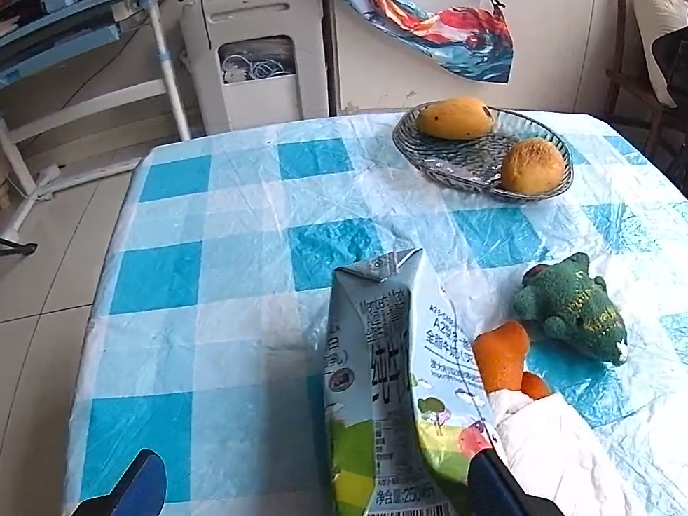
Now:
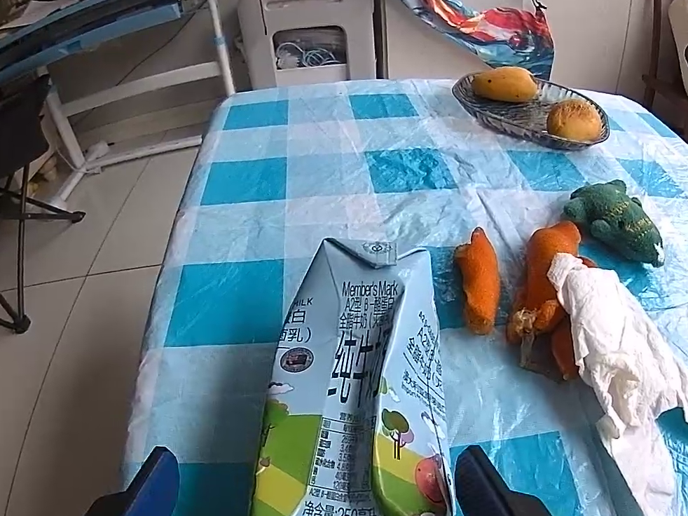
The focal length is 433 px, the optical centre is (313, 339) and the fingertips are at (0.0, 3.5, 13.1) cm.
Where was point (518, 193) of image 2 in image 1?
[463, 274]
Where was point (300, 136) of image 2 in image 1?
[220, 208]
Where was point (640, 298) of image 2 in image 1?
[592, 414]
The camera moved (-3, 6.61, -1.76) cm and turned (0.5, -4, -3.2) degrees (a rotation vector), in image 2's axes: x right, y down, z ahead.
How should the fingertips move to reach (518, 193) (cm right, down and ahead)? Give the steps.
Same point in image 1: (463, 274)
Lens distortion: too large to triangulate
Estimated depth ≈ 24.9 cm
Right of the camera ≈ 13.4 cm
Down from the camera ≈ -9.6 cm
Offset = (right, down, depth) − fingertips = (13.4, -9.6, 24.9) − (0.0, 3.5, 13.1) = (13.4, -13.1, 11.8) cm
Between the fingers? no
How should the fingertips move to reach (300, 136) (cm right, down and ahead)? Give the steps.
Same point in image 1: (220, 208)
Lens distortion: too large to triangulate
Estimated depth ≈ 31.1 cm
Right of the camera ≈ -1.1 cm
Down from the camera ≈ -15.8 cm
Offset = (right, down, depth) − fingertips = (-1.1, -15.8, 31.1) − (0.0, 3.5, 13.1) = (-1.1, -19.3, 18.0) cm
Between the fingers? no
